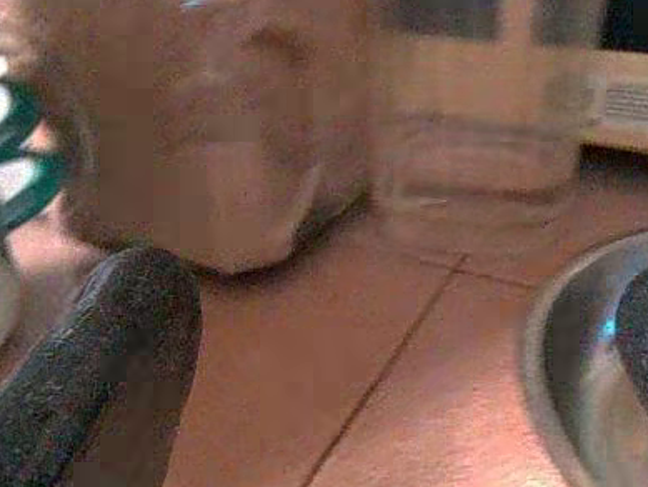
### How far is the brown-filled jar at (194,97) from where the picture was taken?
20.8 cm

### How far away from the viewer does the point at (337,366) sit?
21.2 cm

### Range to the point at (277,49)?
21.3 cm

### Guess how far the point at (92,397) is from the lens.
6.8 cm

